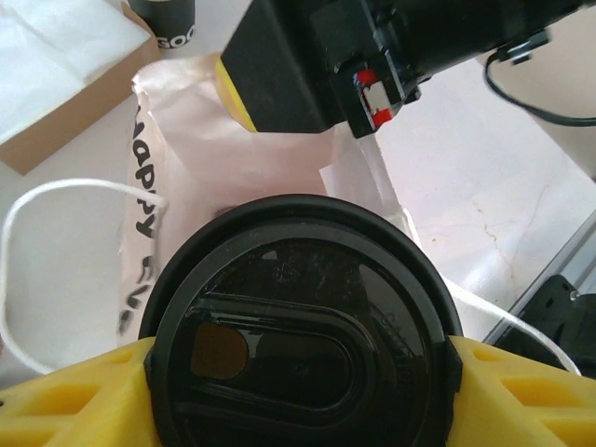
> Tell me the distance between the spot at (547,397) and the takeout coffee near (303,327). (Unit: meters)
0.051
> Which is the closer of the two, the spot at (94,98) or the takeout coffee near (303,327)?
takeout coffee near (303,327)
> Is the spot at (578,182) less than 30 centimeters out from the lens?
No.
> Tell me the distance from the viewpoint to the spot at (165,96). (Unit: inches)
7.1
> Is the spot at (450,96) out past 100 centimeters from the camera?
No.
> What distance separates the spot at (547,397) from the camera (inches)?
2.7
